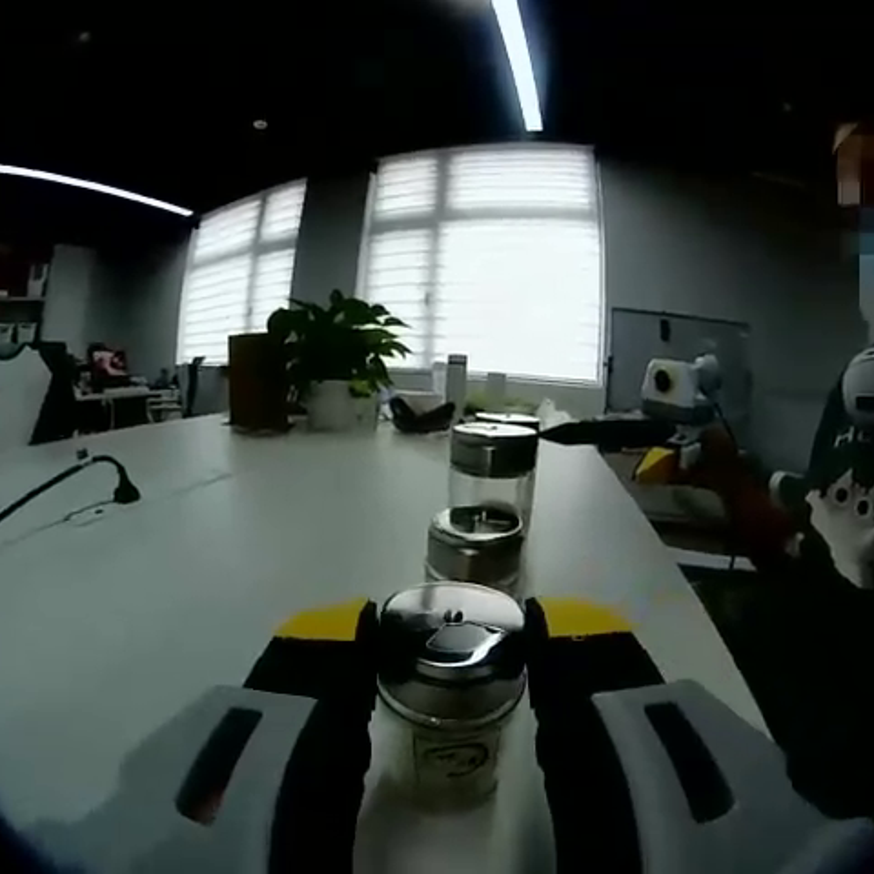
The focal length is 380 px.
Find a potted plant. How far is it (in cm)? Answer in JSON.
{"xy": [339, 345], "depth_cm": 91.6}
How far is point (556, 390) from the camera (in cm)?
228.4
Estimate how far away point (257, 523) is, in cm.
34.5
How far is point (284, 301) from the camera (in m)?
2.85
